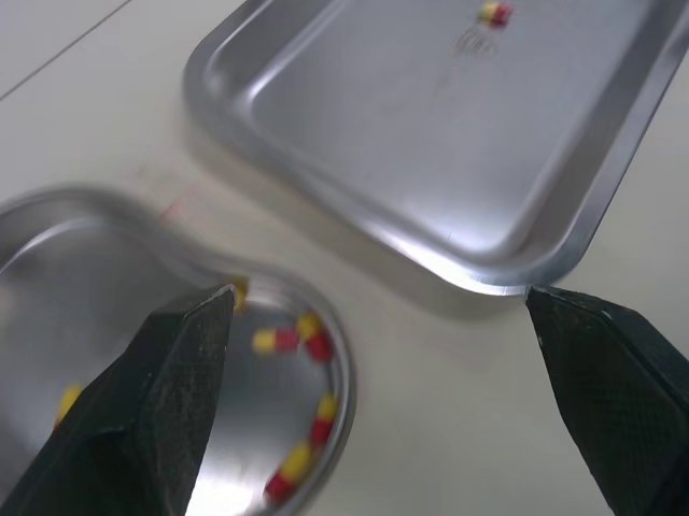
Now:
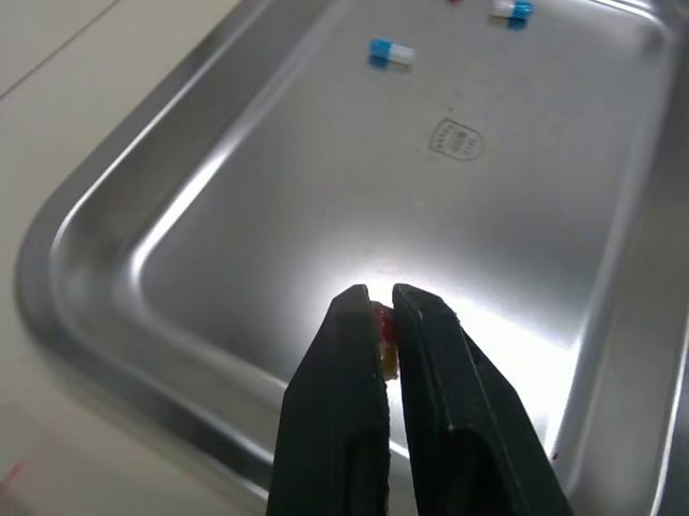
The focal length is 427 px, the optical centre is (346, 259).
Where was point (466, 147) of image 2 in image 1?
[482, 51]
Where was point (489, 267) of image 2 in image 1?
[485, 126]
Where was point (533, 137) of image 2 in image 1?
[532, 48]
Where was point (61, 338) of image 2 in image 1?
[213, 119]
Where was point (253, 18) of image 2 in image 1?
out of view
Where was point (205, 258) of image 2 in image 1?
[293, 100]
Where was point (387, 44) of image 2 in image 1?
out of view
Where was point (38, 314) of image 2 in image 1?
[198, 105]
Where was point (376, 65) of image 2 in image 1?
out of view
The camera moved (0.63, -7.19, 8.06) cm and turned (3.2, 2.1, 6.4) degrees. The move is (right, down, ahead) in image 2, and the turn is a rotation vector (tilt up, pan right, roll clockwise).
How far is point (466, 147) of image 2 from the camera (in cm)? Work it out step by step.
Same point in image 1: (482, 51)
Lens distortion: small
With the camera's turn undone = (482, 51) rotated by (-3.2, -2.1, -6.4) degrees = (440, 69)
Disparity in y = 69 - 147 = -78 px
Pixels from centre = 69 - 259 = -190 px
Depth = (focal length · move down - pixels from centre · move ahead) / disparity = (427 · (-7.19) - (-190) · 8.06) / (-78) = (-3070.13 - (-1531.4)) / (-78) = -1538.73 / (-78) = 19.7 cm
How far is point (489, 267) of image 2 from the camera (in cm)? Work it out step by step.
Same point in image 1: (485, 126)
Lens distortion: small
With the camera's turn undone = (485, 126) rotated by (-3.2, -2.1, -6.4) degrees = (452, 140)
Disparity in y = 140 - 267 = -127 px
Pixels from centre = 140 - 259 = -119 px
Depth = (focal length · move down - pixels from centre · move ahead) / disparity = (427 · (-7.19) - (-119) · 8.06) / (-127) = (-3070.13 - (-959.14)) / (-127) = -2110.99 / (-127) = 16.6 cm
